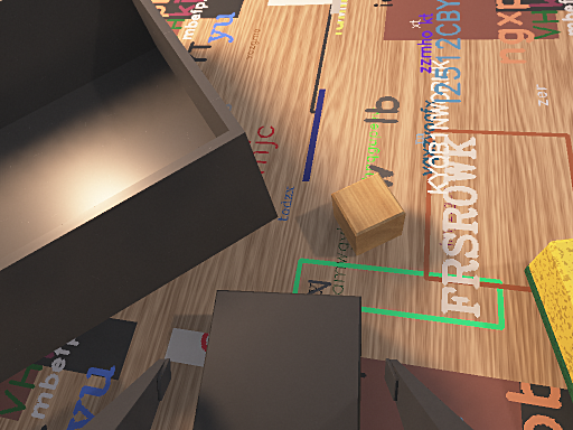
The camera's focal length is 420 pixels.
Between the block @ (368, 213) and the spot at pixel (354, 117), the one that comes first in depth is the block @ (368, 213).
The camera is separated from the spot at pixel (82, 11) by 30 centimetres.
The range from the camera to the spot at pixel (344, 189) is 23 centimetres.
The segment joining the spot at pixel (354, 117) and the box @ (282, 363) has a length of 18 centimetres.
By my estimate, the box @ (282, 363) is 18 centimetres from the camera.
By my estimate, the spot at pixel (437, 203) is 25 centimetres from the camera.
Looking through the camera, the spot at pixel (223, 221) is about 23 centimetres away.
The spot at pixel (208, 262) sits 25 centimetres from the camera.
